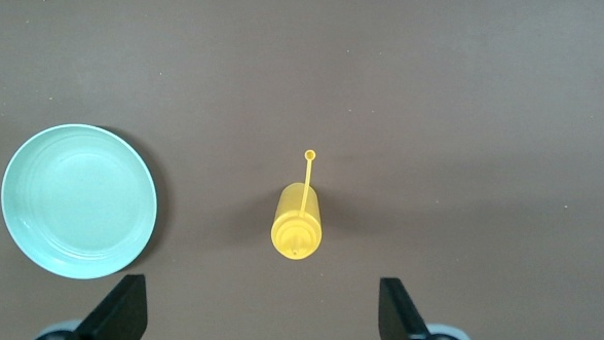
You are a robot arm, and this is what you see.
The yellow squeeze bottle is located 0.203 m from the end effector's fingertips.
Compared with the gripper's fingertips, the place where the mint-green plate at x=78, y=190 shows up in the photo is higher.
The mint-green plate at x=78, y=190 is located 0.441 m from the end effector's fingertips.
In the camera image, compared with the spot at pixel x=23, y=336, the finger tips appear higher.
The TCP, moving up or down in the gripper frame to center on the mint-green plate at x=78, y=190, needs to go 0.045 m down.
